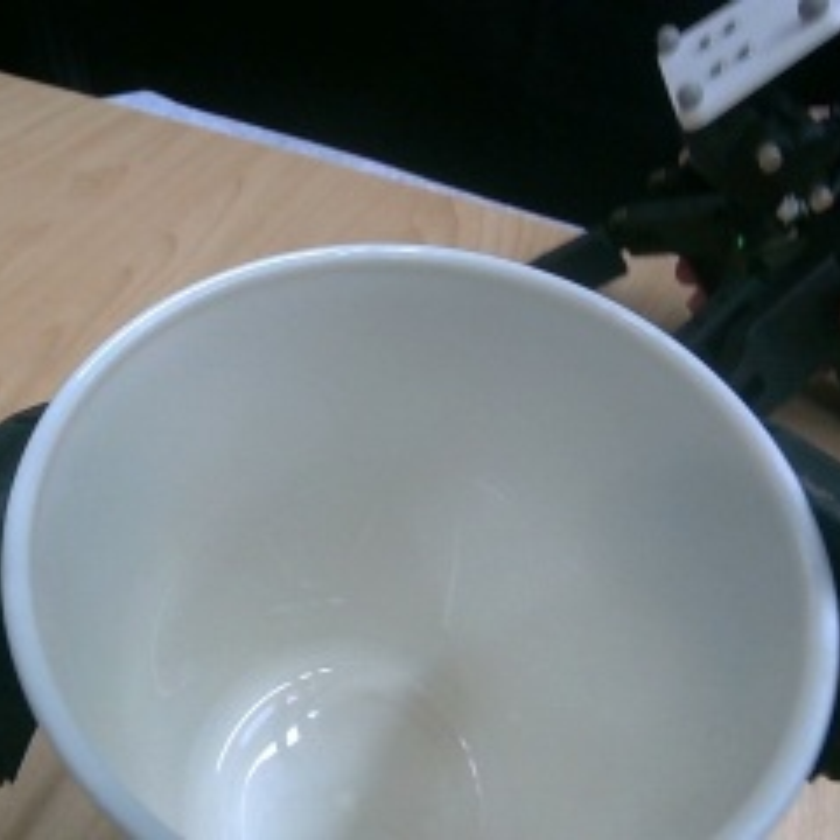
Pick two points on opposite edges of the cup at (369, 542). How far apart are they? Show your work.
True size ≈ 7.5 cm
Edges: (5, 542), (820, 542)
Size in pixels = 820 - 5 = 815 px
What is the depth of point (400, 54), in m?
1.081
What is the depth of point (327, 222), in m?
0.377
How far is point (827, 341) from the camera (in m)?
0.224
